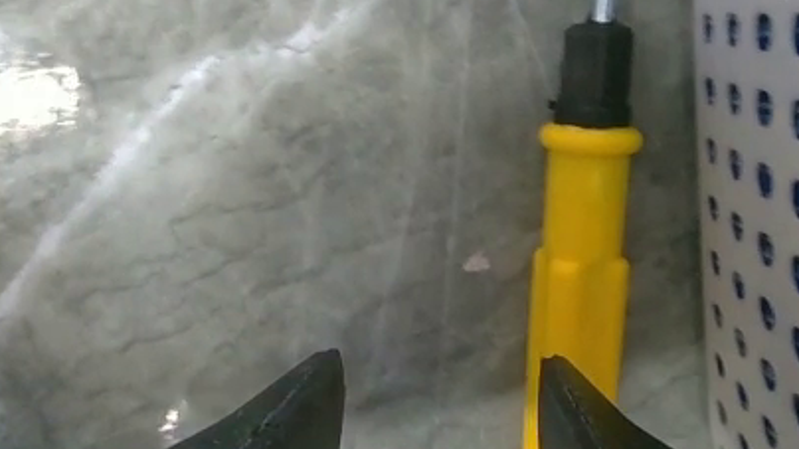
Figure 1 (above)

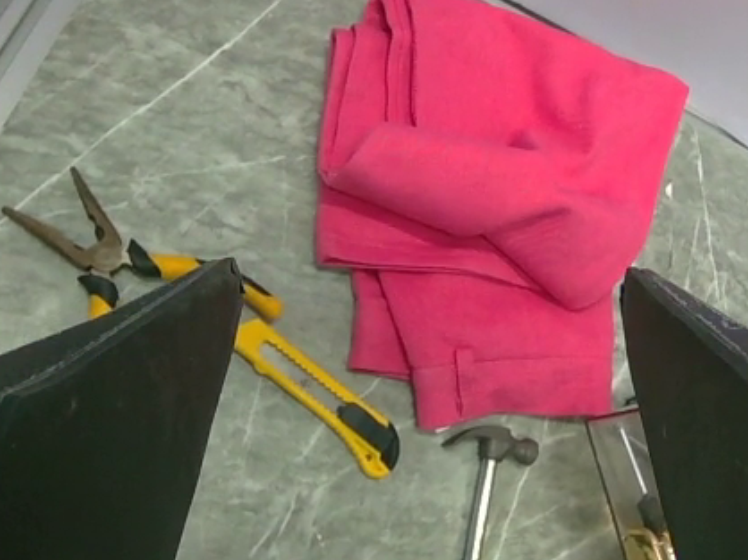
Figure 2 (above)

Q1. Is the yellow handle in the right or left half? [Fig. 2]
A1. left

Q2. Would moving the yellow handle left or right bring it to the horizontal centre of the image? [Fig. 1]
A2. left

